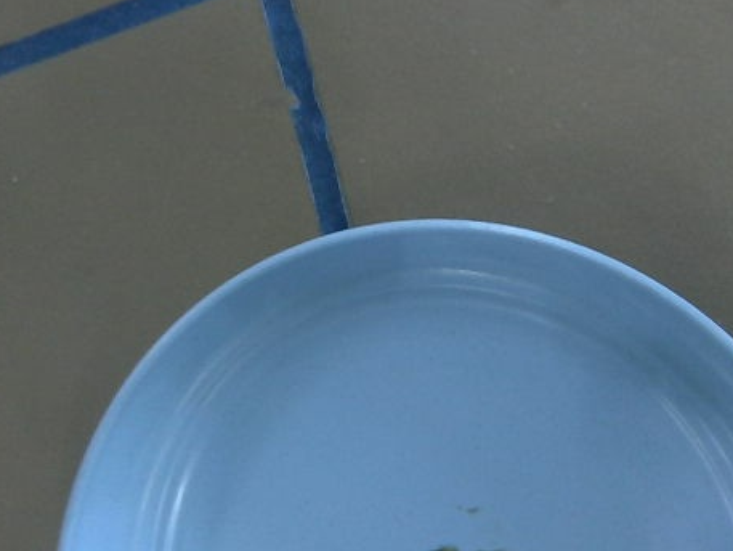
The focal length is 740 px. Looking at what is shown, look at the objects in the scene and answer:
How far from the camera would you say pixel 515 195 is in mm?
207

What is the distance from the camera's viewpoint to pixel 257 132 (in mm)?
225

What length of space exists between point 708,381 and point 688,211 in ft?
0.153

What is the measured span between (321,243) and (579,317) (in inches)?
2.75

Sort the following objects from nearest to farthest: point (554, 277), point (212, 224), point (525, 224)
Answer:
point (554, 277) < point (525, 224) < point (212, 224)

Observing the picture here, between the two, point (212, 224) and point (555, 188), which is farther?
point (212, 224)

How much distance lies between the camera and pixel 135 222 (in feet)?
0.763

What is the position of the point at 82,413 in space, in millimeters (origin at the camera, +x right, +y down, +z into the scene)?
(-88, 42, 235)

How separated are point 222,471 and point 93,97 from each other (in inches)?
4.85

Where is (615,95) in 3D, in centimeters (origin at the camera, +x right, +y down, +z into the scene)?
(6.9, -5.0, 20.2)

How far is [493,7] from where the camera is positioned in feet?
0.690

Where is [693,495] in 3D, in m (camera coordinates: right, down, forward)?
(0.084, 0.056, 0.189)

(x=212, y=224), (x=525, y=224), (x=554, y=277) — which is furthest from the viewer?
(x=212, y=224)

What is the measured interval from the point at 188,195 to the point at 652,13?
145 millimetres

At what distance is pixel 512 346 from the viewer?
202 mm

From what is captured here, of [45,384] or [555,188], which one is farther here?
[45,384]

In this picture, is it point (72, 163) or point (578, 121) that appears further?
point (72, 163)

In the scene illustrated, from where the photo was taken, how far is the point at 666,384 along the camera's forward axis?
0.188 m

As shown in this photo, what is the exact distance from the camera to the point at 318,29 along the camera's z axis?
0.222 meters

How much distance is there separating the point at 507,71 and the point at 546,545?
131 millimetres

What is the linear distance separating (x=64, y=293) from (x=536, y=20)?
16.6cm

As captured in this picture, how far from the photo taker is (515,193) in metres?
0.207

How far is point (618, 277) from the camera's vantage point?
6.98 inches
